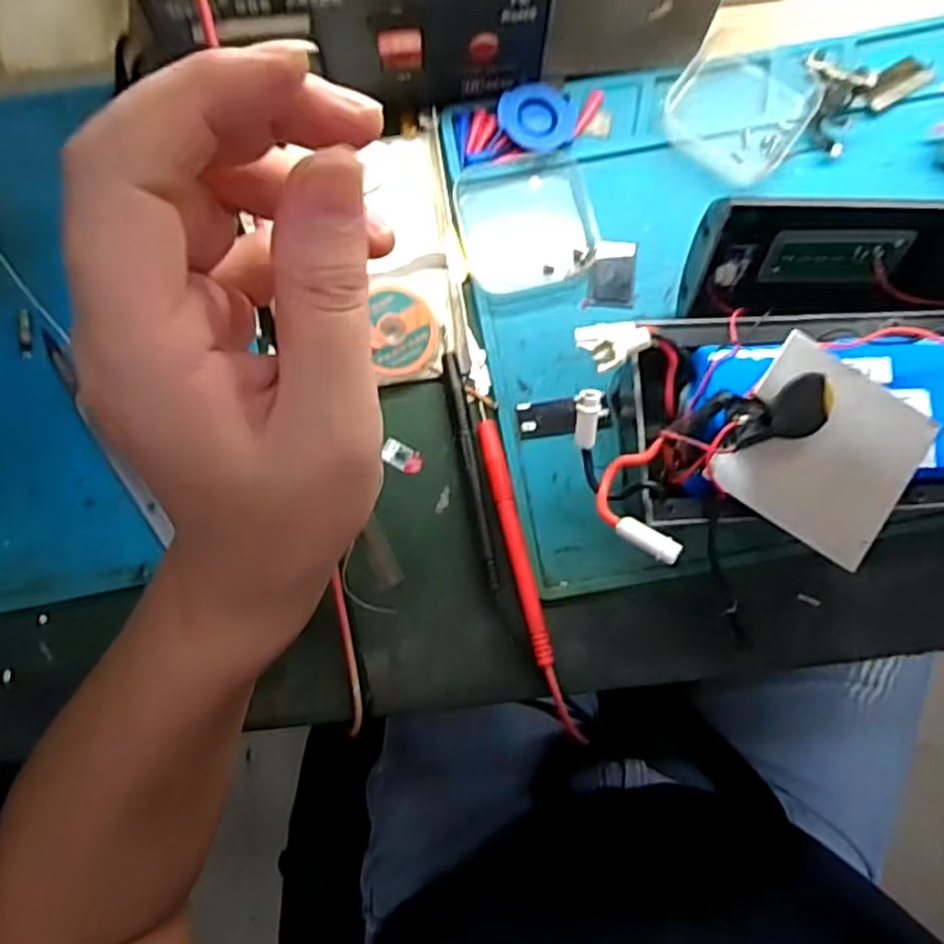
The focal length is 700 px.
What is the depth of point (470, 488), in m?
0.318
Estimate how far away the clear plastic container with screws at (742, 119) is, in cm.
34.2
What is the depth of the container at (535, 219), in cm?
33.8
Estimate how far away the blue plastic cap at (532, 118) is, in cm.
33.6
